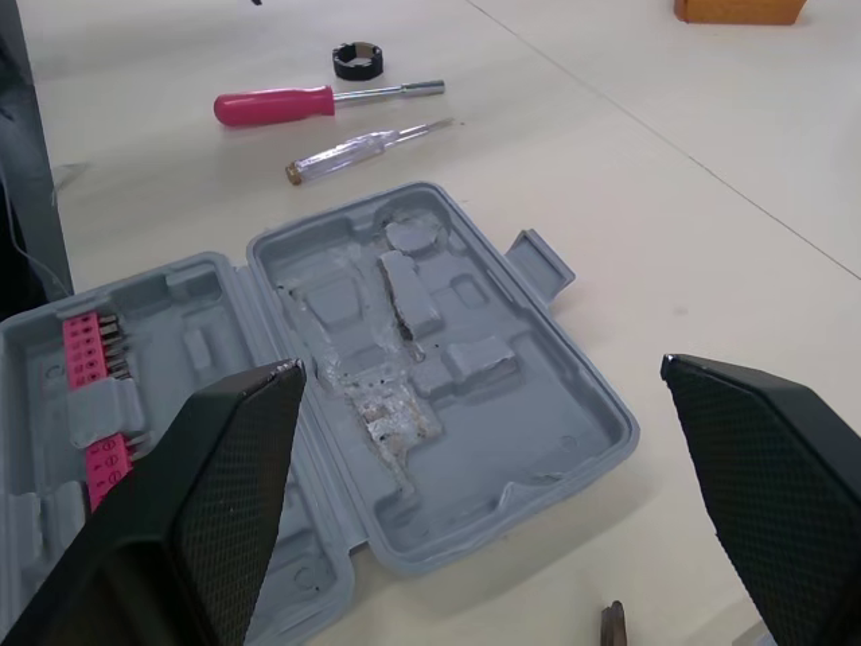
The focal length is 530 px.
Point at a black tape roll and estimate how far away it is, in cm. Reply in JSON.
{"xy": [347, 70], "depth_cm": 43.9}
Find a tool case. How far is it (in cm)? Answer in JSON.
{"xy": [455, 413], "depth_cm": 24.2}
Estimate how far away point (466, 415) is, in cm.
24.2
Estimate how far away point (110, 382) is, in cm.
23.9
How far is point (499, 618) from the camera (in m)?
0.20
